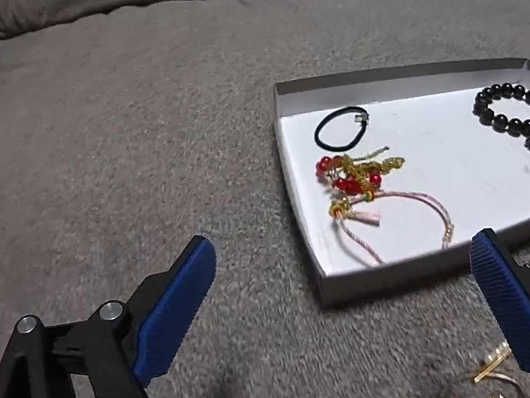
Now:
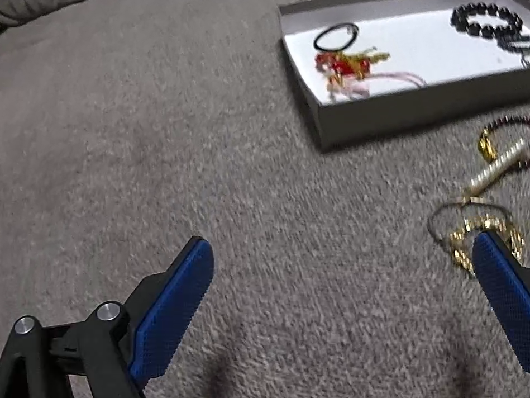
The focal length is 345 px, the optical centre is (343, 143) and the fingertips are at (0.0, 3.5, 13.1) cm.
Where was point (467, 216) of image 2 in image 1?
[479, 395]
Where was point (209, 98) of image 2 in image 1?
[188, 203]
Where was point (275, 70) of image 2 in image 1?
[267, 170]
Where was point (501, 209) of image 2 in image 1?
[516, 385]
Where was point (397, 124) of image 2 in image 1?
[411, 280]
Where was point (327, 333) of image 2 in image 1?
out of view
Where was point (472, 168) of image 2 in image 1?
[491, 335]
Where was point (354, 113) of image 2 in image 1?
[361, 277]
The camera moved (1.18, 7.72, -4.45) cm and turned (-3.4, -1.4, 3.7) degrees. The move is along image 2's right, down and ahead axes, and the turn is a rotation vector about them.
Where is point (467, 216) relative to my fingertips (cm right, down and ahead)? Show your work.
Same point in image 1: (479, 395)
Lens distortion: too large to triangulate
Depth by eye ≈ 18.3 cm
Right of the camera ≈ 7.0 cm
Down from the camera ≈ 4.1 cm
From the fingertips = (right, down, depth) - fingertips = (7.0, 4.1, 18.3) - (0.0, 3.5, 13.1) = (7.0, 0.6, 5.2) cm
Would closing now pinch that exact spot? no
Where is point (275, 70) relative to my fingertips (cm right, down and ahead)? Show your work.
Same point in image 1: (267, 170)
Lens distortion: small
Without the rotation = (267, 170) rotated by (3.4, 1.4, -3.7) degrees = (277, 154)
Disparity in y = 154 - 70 = 84 px
Pixels from centre = 154 - 143 = 11 px
Depth = (focal length × move down - pixels from centre × move ahead) / disparity = (345 × 7.72 - 11 × (-4.45)) / 84 = (2663.4 - (-48.95)) / 84 = 2712.35 / 84 = 32.3 cm
Right of the camera ≈ -6.6 cm
Down from the camera ≈ -7.1 cm
From the fingertips = (right, down, depth) - fingertips = (-6.6, -7.1, 32.3) - (0.0, 3.5, 13.1) = (-6.6, -10.6, 19.2) cm
Would closing now pinch that exact spot? no
